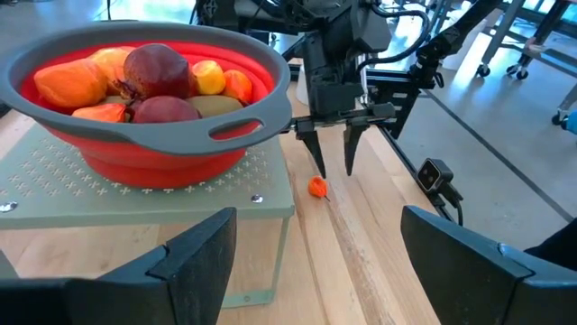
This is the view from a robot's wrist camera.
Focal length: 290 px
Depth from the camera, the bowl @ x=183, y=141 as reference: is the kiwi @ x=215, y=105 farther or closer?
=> Farther.
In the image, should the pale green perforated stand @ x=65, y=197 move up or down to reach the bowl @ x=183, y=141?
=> Up.
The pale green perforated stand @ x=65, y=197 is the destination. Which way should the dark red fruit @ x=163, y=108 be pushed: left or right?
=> Left.
